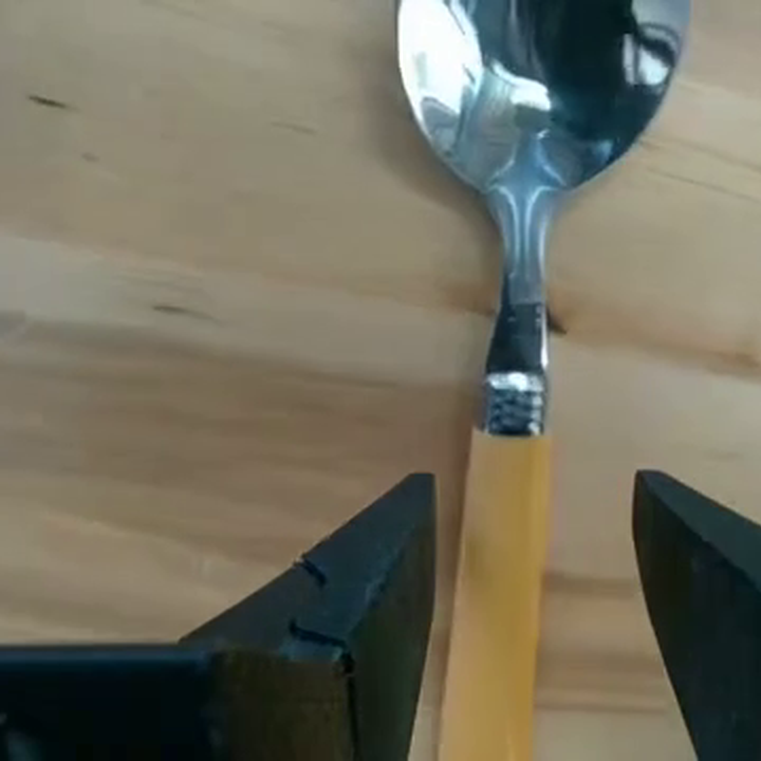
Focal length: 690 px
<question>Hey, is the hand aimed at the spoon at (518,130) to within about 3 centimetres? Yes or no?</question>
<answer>no</answer>
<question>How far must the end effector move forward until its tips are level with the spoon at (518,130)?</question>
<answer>Close to 0.6 inches.</answer>
